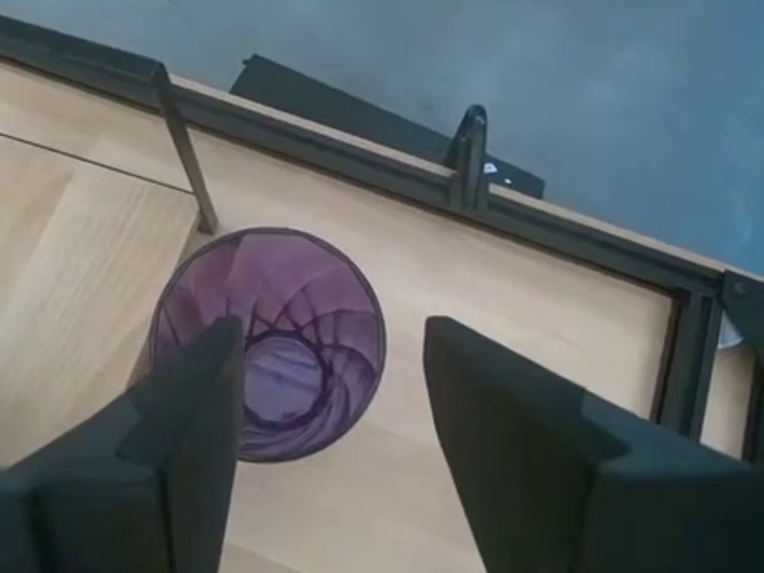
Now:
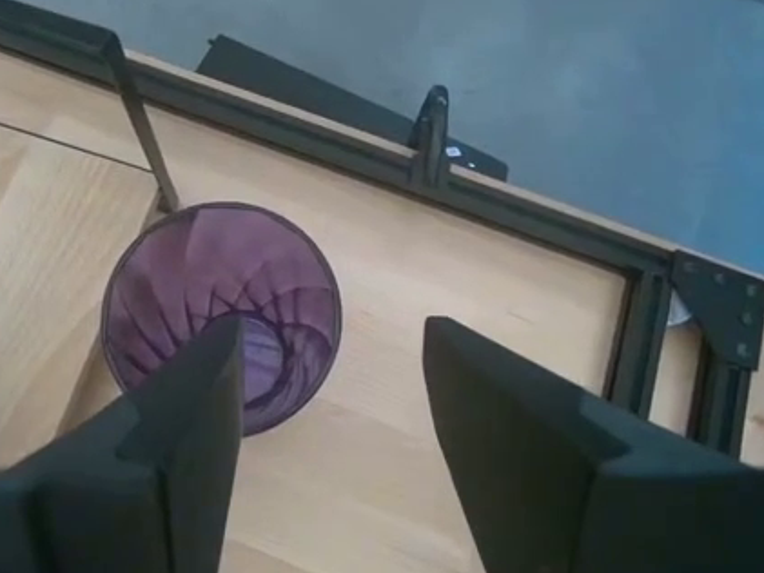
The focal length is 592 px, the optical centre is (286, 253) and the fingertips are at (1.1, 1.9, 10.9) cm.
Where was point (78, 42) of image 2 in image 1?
[126, 72]
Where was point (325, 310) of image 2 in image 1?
[368, 333]
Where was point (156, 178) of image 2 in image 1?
[197, 200]
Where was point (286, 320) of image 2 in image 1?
[325, 341]
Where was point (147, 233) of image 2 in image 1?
[194, 257]
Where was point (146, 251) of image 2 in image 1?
[192, 274]
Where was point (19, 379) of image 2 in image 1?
[65, 395]
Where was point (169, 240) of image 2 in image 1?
[214, 263]
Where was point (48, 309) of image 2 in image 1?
[92, 327]
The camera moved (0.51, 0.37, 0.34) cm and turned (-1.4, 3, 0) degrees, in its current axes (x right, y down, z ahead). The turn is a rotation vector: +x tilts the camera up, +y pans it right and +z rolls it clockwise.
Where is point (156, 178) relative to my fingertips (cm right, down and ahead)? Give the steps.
Match in image 1: (197, 200)
Lens distortion: small
Corrected for the turn = (197, 200) rotated by (1.4, -3, 0) degrees = (165, 185)
Shift in x = 165 - 156 = 9 px, too small to triangulate
Estimated depth ≈ 35.0 cm
Right of the camera = (x - centre x) * depth / focal length = (156 - 286) * 35.0 / 592 = -7.7 cm
Down from the camera = (y - centre y) * depth / focal length = (178 - 253) * 35.0 / 592 = -4.4 cm
From the fingertips = (right, down, depth) - fingertips = (-7.7, -4.4, 35.0) - (1.1, 1.9, 10.9) = (-8.8, -6.3, 24.1) cm
Would closing now pinch that exact spot? no
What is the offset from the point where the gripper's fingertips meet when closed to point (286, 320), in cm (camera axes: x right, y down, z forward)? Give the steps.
Match in image 1: (325, 341)
Lens distortion: small
Corrected for the turn = (325, 341) rotated by (1.4, -3, 0) degrees = (294, 326)
Shift in x = 294 - 286 = 8 px, too small to triangulate
Estimated depth ≈ 24.3 cm
Right of the camera = (x - centre x) * depth / focal length = (286 - 286) * 24.3 / 592 = 0.0 cm
Down from the camera = (y - centre y) * depth / focal length = (320 - 253) * 24.3 / 592 = 2.8 cm
From the fingertips = (right, down, depth) - fingertips = (0.0, 2.8, 24.3) - (1.1, 1.9, 10.9) = (-1.1, 0.9, 13.4) cm
Would closing now pinch that exact spot? no
